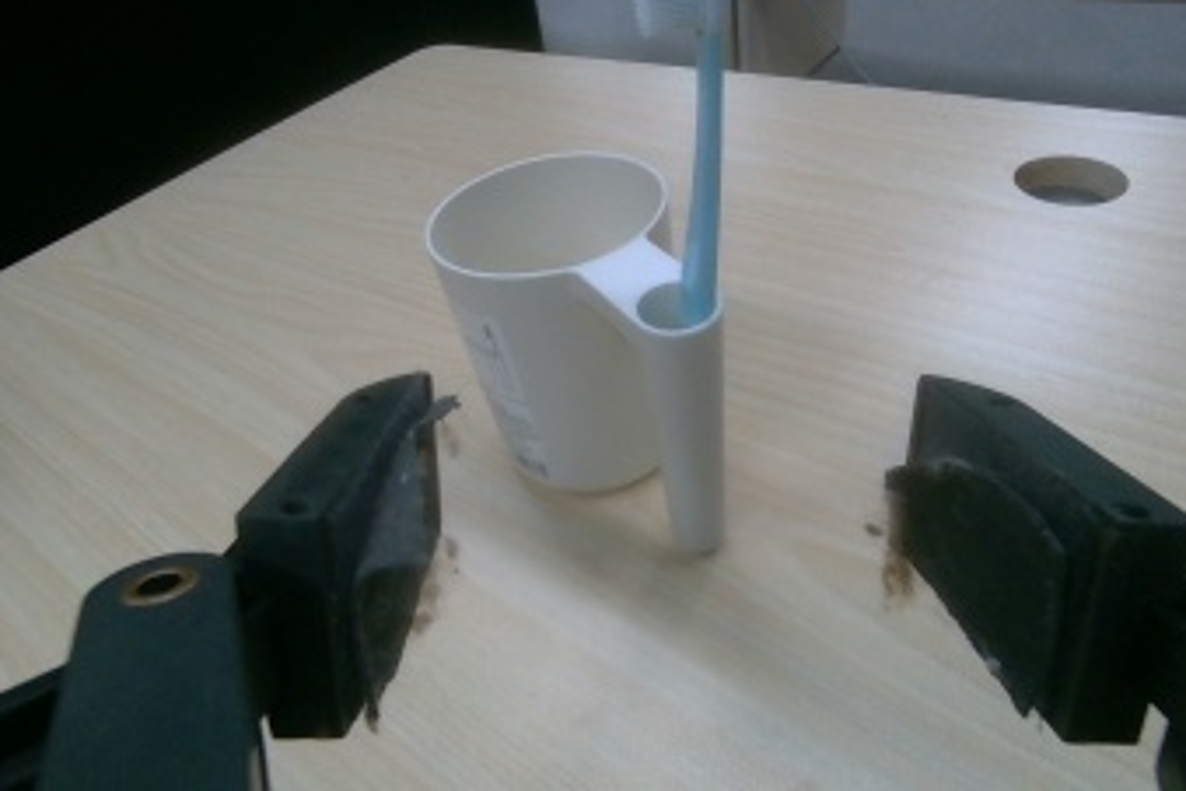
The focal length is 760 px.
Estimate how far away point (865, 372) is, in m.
0.295
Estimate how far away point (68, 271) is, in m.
0.471
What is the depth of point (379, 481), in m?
0.078
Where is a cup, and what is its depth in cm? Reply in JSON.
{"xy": [547, 236], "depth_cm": 26.9}
